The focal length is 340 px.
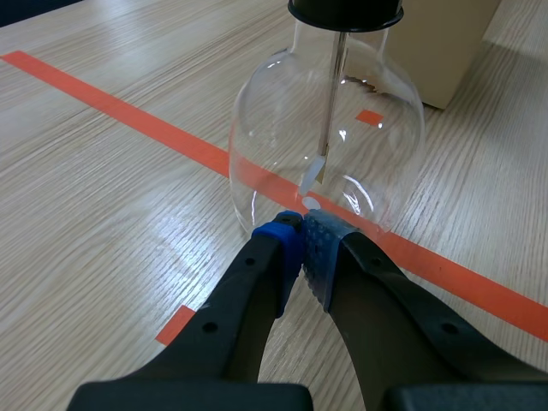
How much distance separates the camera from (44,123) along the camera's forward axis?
0.822ft

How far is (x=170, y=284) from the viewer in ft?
0.57

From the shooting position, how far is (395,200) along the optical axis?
0.22 m

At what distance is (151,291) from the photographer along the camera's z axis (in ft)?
0.56

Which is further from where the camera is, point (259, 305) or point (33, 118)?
point (33, 118)

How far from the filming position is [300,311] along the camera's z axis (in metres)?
0.17

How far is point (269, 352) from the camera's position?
152 mm

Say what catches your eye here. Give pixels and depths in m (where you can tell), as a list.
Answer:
- thin metal rod (331,94): 0.121 m
- small pale leaf (311,175)

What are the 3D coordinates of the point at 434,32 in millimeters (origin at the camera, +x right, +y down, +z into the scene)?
(117, -134, 247)

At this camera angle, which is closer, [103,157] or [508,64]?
[103,157]

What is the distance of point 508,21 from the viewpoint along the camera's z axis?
16.16 inches

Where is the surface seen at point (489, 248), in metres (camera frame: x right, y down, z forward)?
(0.124, 0.021, 0.194)

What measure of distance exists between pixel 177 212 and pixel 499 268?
18.7 centimetres

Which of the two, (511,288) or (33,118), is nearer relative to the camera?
(511,288)

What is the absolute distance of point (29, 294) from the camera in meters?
0.17

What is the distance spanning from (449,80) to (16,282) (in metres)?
0.32

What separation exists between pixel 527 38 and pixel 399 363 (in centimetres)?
46.5

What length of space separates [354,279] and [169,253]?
0.402 ft
